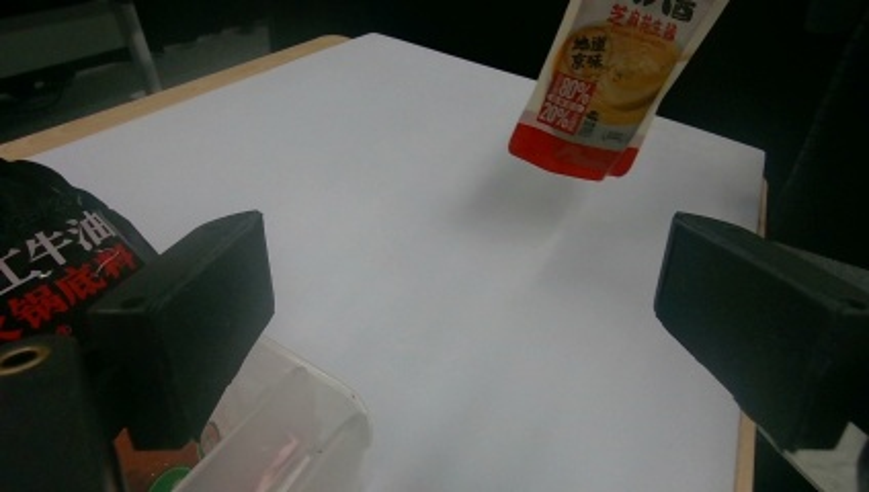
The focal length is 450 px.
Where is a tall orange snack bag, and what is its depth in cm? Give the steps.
Location: (626, 44)
Endpoints: (554, 44), (660, 97)
Size in pixels = √((660 - 554)² + (97 - 44)²) = 119 px
Actual size ≈ 6.9 cm
Depth = focal length × actual size / size in pixels = 450 × 6.9 / 119 = 26.1 cm
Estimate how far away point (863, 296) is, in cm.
6.2
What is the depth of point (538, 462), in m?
0.21
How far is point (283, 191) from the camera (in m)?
0.34
